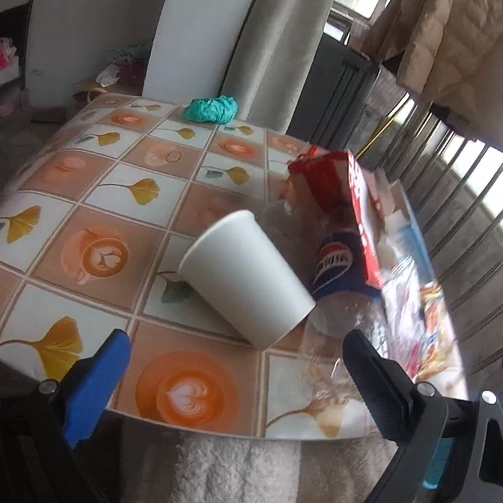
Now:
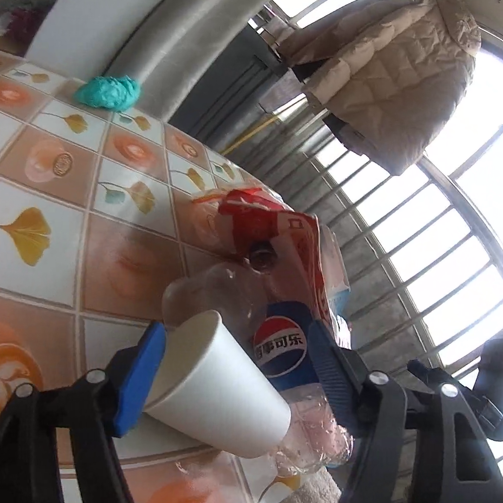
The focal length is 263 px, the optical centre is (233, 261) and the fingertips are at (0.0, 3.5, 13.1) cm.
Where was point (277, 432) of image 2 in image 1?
[292, 317]
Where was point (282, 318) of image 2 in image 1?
[335, 244]
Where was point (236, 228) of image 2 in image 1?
[311, 186]
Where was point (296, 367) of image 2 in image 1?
[337, 277]
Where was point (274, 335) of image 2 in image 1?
[325, 257]
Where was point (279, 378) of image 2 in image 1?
[322, 288]
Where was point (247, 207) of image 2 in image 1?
[307, 161]
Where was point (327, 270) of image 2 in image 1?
[382, 204]
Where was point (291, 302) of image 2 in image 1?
[346, 232]
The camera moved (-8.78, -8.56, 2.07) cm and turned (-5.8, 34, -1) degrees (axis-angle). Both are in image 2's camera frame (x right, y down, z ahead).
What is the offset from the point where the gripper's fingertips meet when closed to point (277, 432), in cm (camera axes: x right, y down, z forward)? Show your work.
Same point in image 1: (292, 317)
Lens distortion: large, but it mostly cancels out here
Without the rotation = (292, 317) rotated by (5.8, -34, 1) degrees = (130, 291)
Shift in x = 130 - 277 = -147 px
Pixels from centre = 130 - 233 = -103 px
Depth = (focal length * move right - pixels from centre * move ahead) / shift = (263 * (-8.78) - (-103) * 2.07) / (-147) = (-2309.14 - (-213.21)) / (-147) = -2095.93 / (-147) = 14.3 cm
Right of the camera: about 2.9 cm
Down from the camera: about 11.1 cm
From the fingertips = (right, down, depth) - fingertips = (2.9, 11.1, 14.3) - (0.0, 3.5, 13.1) = (2.9, 7.6, 1.2) cm
Would the fingertips close on that exact spot? no
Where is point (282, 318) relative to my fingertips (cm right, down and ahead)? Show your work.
Same point in image 1: (335, 244)
Lens distortion: small
Without the rotation = (335, 244) rotated by (5.8, -34, 1) degrees = (174, 218)
Shift in x = 174 - 282 = -108 px
Pixels from centre = 174 - 233 = -59 px
Depth = (focal length * move right - pixels from centre * move ahead) / shift = (263 * (-8.78) - (-59) * 2.07) / (-108) = (-2309.14 - (-122.13)) / (-108) = -2187.01 / (-108) = 20.3 cm
Right of the camera = (x - centre x) * depth / focal length = (282 - 233) * 20.3 / 263 = 3.8 cm
Down from the camera = (y - centre y) * depth / focal length = (318 - 261) * 20.3 / 263 = 4.4 cm
From the fingertips = (right, down, depth) - fingertips = (3.8, 4.4, 20.3) - (0.0, 3.5, 13.1) = (3.8, 0.9, 7.2) cm
Would the fingertips close on that exact spot? no
